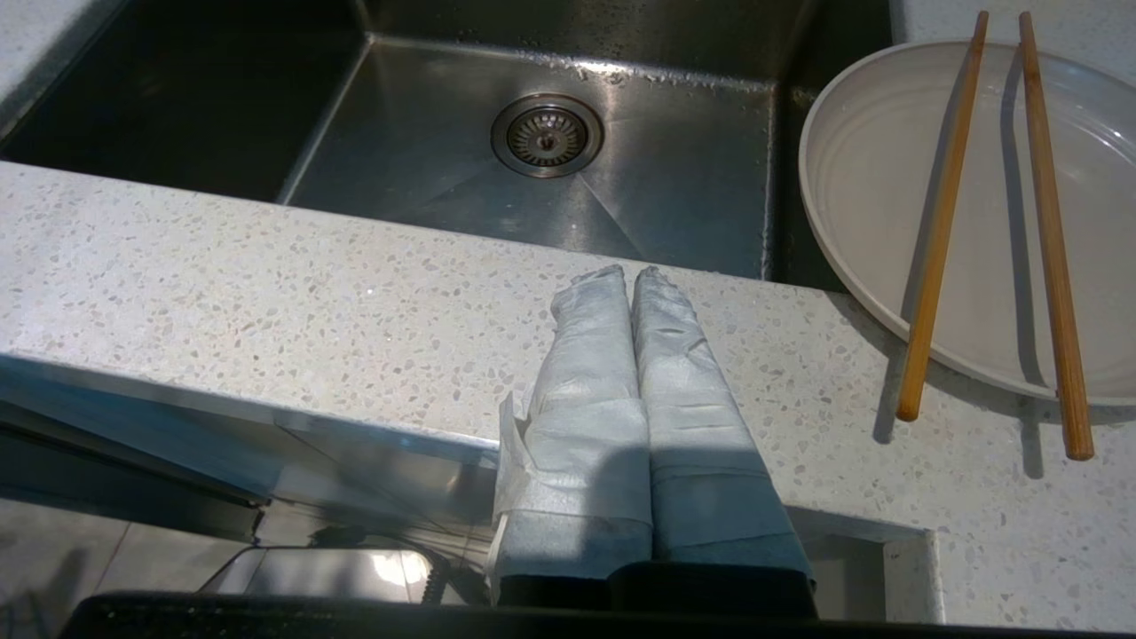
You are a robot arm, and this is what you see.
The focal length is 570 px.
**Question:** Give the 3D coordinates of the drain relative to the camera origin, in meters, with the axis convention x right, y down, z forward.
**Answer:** [-0.027, -0.195, 0.596]

